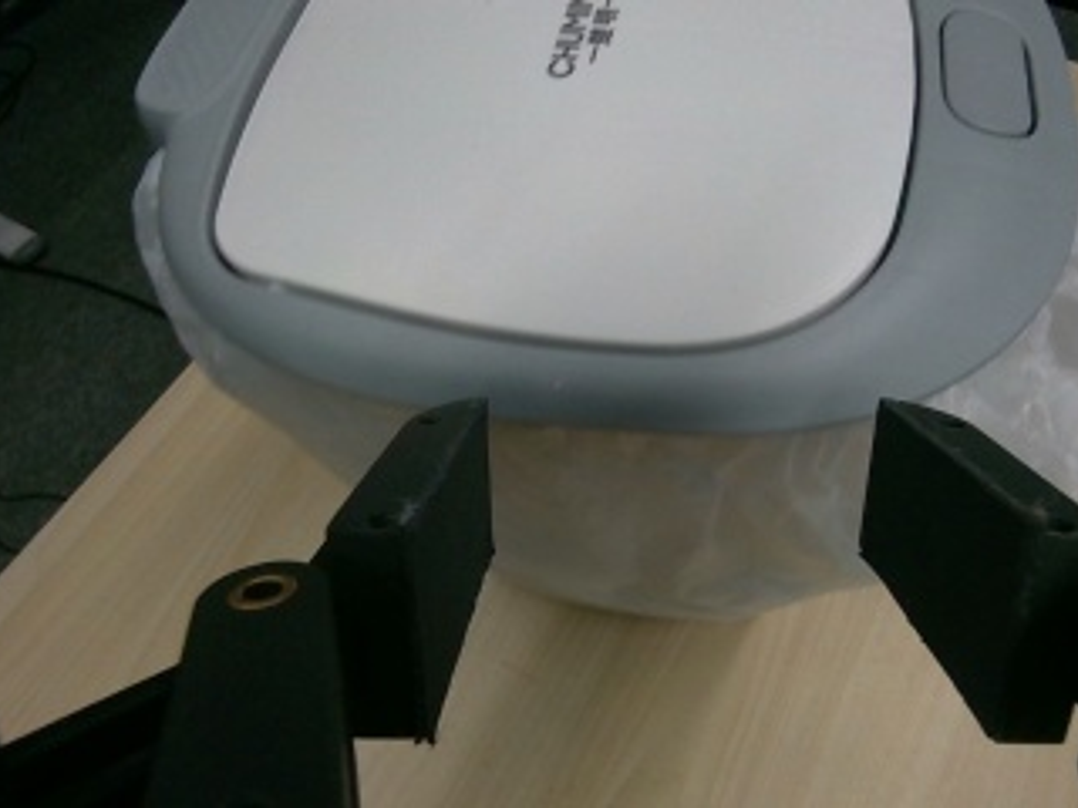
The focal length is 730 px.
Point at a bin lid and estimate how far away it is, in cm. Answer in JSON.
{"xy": [597, 173], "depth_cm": 15.3}
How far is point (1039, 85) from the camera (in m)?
0.162
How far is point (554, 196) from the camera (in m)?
0.151
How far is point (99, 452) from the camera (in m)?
1.187
